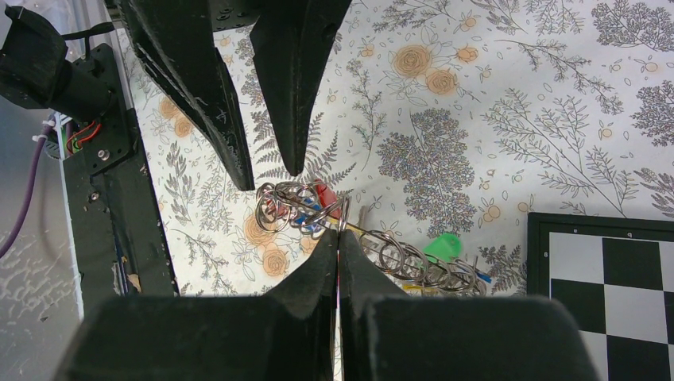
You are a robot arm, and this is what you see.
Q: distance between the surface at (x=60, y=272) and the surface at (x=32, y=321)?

6.4 cm

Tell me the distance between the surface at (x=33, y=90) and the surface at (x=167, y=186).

16.9 cm

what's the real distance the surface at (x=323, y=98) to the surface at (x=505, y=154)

19.7 cm

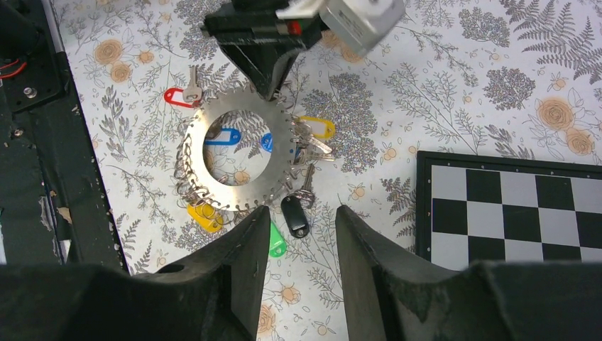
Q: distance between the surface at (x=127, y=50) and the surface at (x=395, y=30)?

36.3 cm

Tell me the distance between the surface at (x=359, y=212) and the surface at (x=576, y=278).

31.1 cm

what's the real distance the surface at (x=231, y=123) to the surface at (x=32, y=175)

25.0 cm

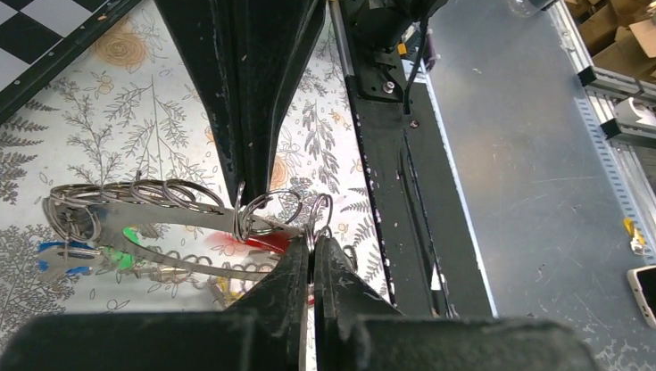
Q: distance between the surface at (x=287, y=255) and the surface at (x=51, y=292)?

22.6 cm

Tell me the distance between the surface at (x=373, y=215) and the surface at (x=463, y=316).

13.8 cm

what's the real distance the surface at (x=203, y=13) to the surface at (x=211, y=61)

1.2 cm

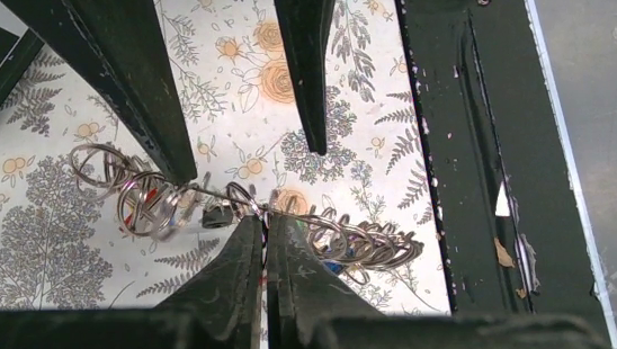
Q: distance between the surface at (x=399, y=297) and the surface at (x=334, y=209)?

8.2 cm

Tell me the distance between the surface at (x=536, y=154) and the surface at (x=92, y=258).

36.6 cm

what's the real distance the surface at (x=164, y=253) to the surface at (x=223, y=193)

6.3 cm

